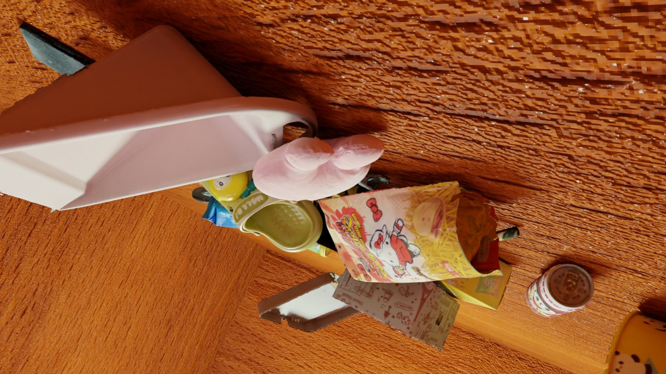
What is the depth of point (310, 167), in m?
0.44
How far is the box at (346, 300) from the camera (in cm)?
72.1
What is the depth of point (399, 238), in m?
0.48
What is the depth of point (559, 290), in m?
0.56
